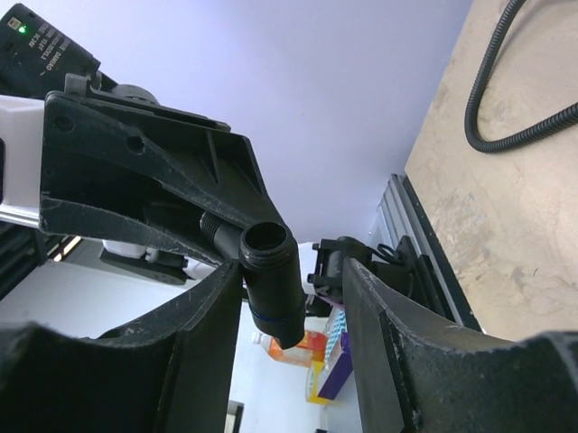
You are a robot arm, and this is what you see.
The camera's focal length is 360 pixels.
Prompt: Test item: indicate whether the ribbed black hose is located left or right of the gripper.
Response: right

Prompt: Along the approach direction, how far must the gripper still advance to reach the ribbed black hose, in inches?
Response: about 6.7 in

